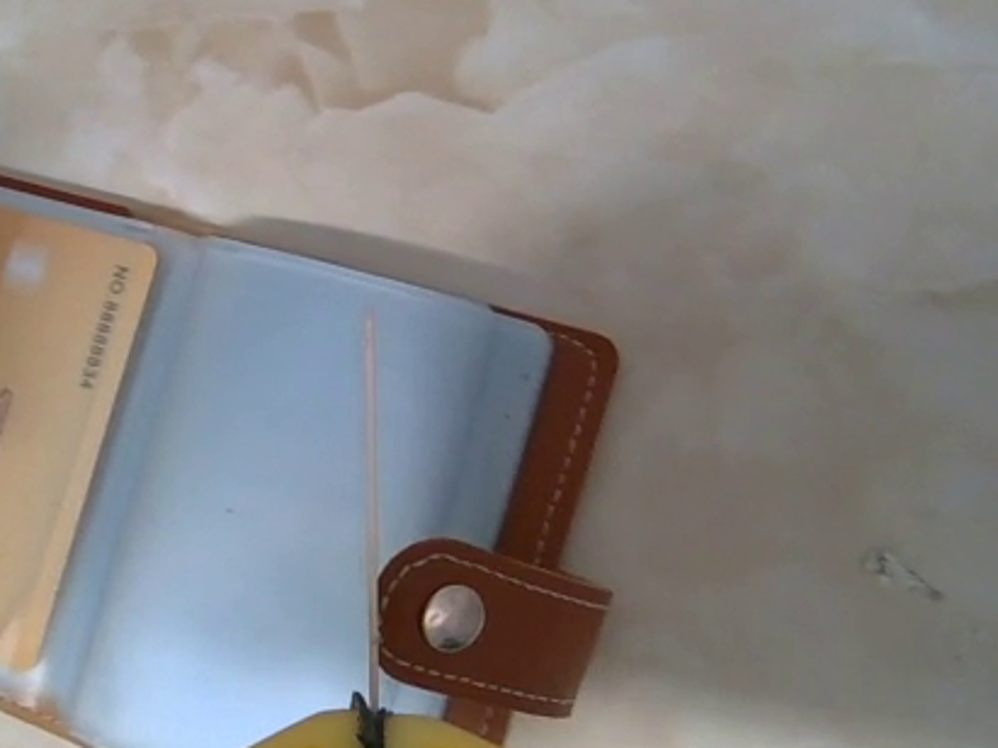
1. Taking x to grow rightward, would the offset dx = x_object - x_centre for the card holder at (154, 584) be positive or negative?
negative
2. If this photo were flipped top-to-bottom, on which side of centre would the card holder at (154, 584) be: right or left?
left
